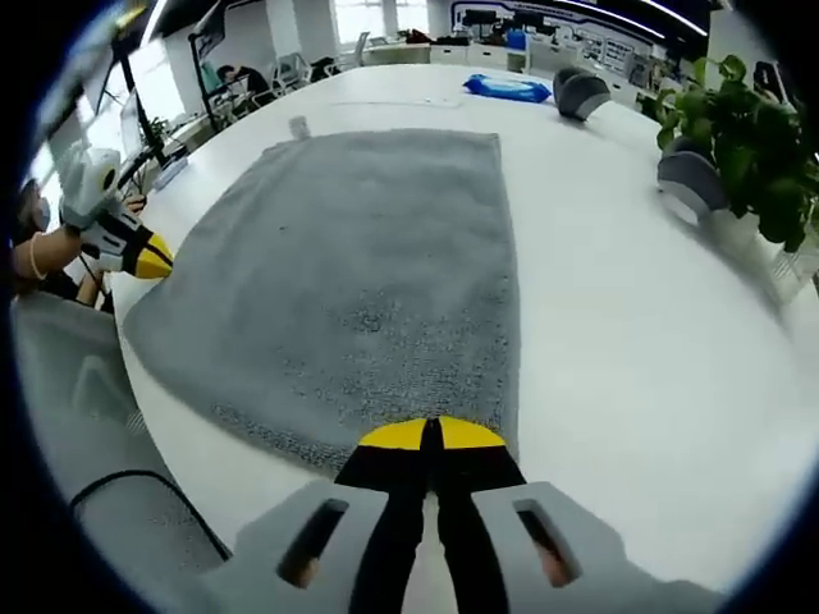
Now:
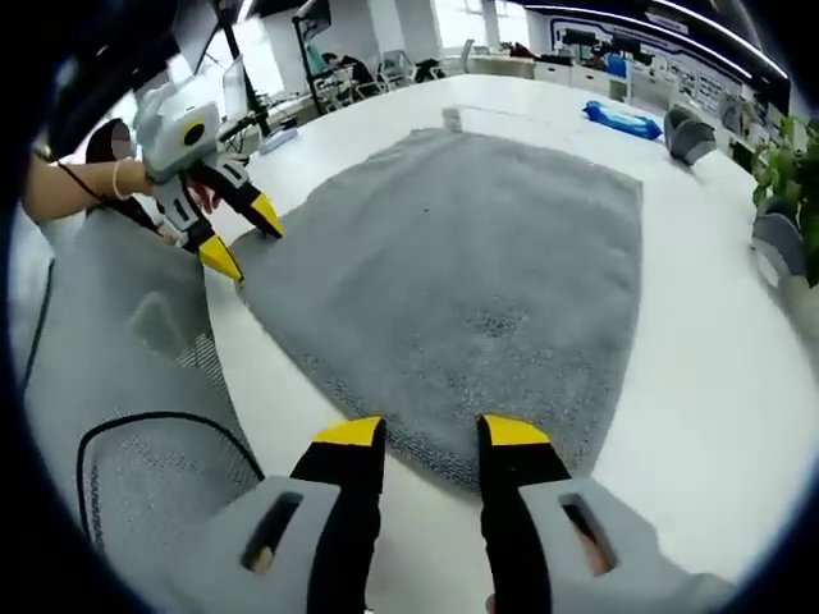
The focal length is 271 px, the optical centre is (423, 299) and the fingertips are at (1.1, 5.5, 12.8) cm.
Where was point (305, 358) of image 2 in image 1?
[212, 408]
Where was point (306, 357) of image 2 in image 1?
[214, 406]
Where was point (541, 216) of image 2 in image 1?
[397, 198]
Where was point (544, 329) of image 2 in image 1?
[422, 307]
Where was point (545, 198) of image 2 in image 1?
[398, 179]
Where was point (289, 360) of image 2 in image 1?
[195, 412]
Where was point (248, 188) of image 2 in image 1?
[143, 231]
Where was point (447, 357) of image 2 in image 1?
[335, 365]
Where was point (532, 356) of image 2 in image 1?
[417, 337]
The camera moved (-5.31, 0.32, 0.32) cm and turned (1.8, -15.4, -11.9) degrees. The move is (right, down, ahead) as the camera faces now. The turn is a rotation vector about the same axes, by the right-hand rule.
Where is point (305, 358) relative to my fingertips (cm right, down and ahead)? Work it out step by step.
In image 1: (212, 408)
Lens distortion: too large to triangulate
Estimated depth ~ 16.4 cm
Right of the camera ~ -7.8 cm
Down from the camera ~ 4.0 cm
Offset = (right, down, depth) - fingertips = (-7.8, 4.0, 16.4) - (1.1, 5.5, 12.8) = (-8.9, -1.5, 3.6) cm
Between the fingers? no
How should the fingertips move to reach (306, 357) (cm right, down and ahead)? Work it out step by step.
In image 1: (214, 406)
Lens distortion: too large to triangulate
Estimated depth ~ 16.4 cm
Right of the camera ~ -7.7 cm
Down from the camera ~ 3.9 cm
Offset = (right, down, depth) - fingertips = (-7.7, 3.9, 16.4) - (1.1, 5.5, 12.8) = (-8.8, -1.6, 3.6) cm
Between the fingers? no
